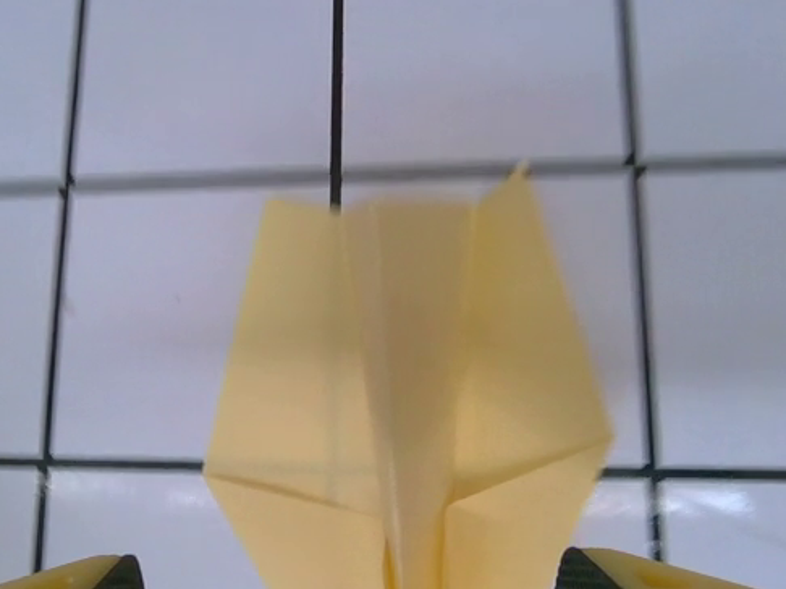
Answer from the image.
Query: What is the depth gap between the gripper fingertips and the paper plane near (403, 440), along the approach direction only? Give it in inches. Roughly is fine. Digits only.
Result: 4
Query: Would the gripper have to move left or right to meet the paper plane near (403, 440)?
Result: right
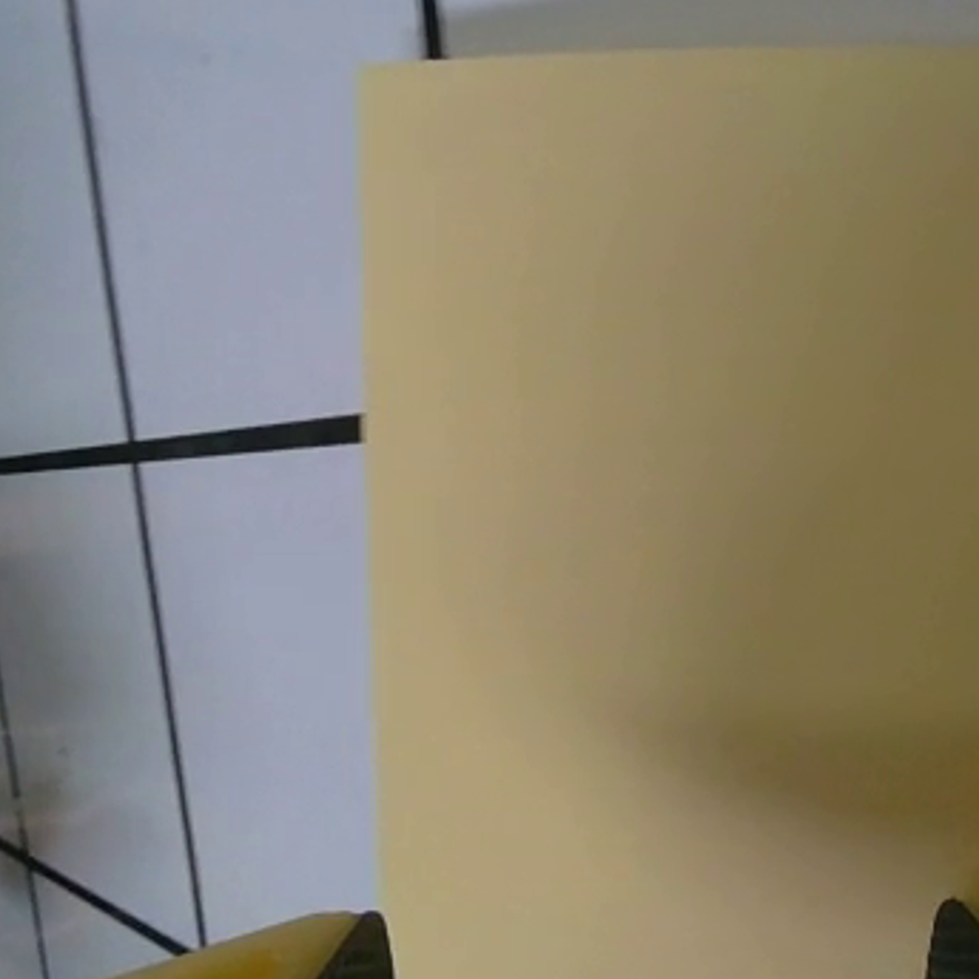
Query: What is the depth gap between the gripper fingertips and the paper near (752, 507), along the approach direction only? Give it in inches. Roughly is fine. Digits only.
Result: 1
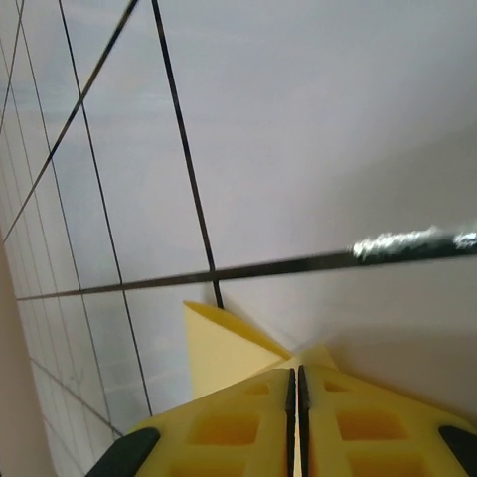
Query: What is the depth gap between the gripper fingertips and the paper near (222, 348), along the approach direction only? Give it in inches. Roughly is fine. Digits only.
Result: 1
